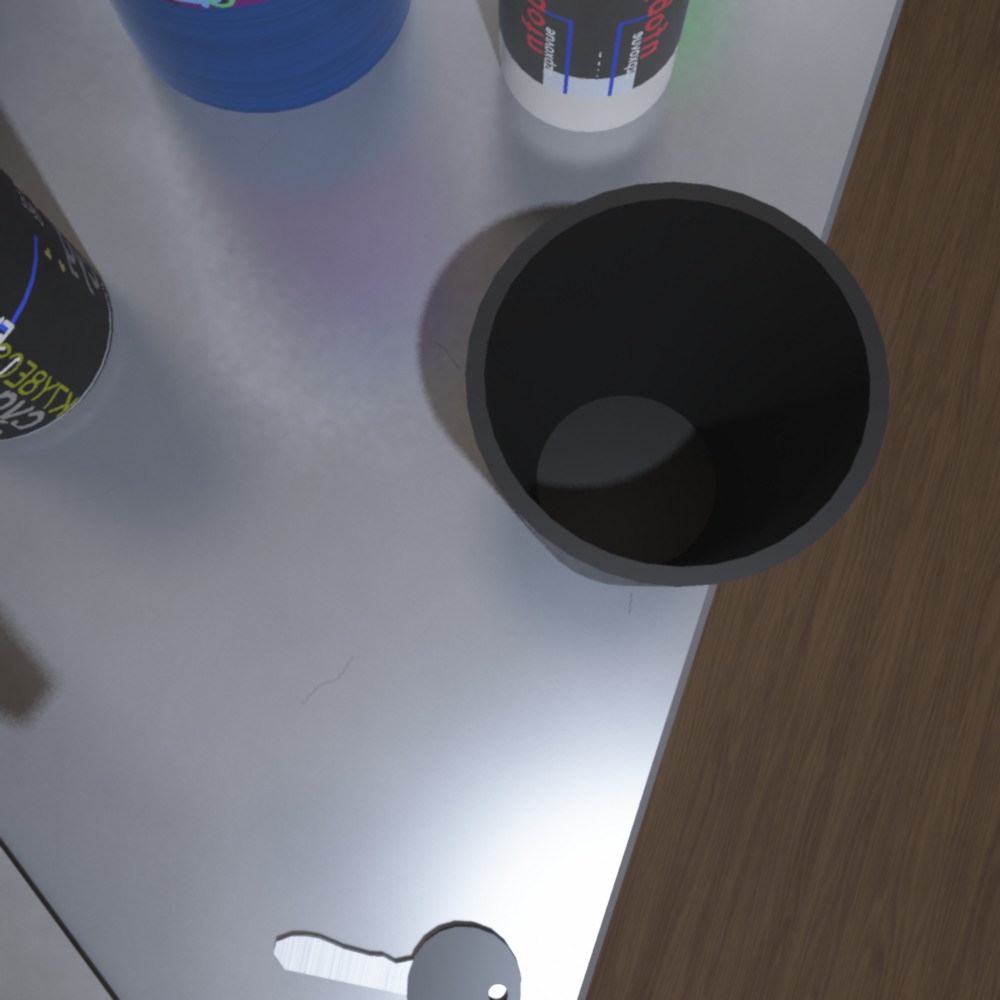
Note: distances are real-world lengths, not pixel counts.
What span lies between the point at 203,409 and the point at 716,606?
744mm

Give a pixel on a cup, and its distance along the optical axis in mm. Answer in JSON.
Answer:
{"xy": [676, 385], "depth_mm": 233}

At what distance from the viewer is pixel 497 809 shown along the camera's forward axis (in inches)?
9.03

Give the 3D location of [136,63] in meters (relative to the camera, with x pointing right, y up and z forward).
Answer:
(-0.092, 0.110, 0.267)

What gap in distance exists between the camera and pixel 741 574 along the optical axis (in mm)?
160

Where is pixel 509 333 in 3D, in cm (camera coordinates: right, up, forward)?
(0.2, 2.8, 18.0)

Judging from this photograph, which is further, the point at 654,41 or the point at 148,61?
the point at 148,61

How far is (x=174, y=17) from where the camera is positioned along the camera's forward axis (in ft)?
0.756

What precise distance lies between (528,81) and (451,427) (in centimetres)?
8.5

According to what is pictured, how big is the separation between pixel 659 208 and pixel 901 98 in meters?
0.996

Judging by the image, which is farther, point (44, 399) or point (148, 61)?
point (148, 61)

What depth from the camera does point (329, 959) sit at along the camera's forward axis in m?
0.221

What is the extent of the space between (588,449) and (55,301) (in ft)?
0.388

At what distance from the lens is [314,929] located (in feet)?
0.737

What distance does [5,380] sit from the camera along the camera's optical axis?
0.217 metres

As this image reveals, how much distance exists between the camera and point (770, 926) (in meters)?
0.881

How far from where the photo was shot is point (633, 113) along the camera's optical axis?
0.259 metres
